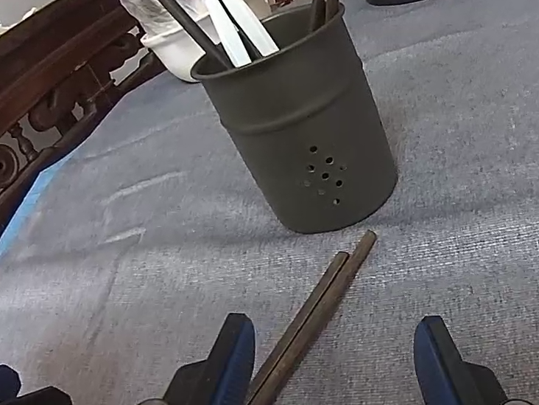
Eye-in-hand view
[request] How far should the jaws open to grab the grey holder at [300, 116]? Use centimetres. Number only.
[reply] 8
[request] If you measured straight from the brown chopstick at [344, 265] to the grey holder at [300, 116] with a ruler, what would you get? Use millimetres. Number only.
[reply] 75
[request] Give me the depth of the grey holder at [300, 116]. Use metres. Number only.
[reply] 0.21
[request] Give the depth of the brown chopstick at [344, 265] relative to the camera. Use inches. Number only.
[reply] 9
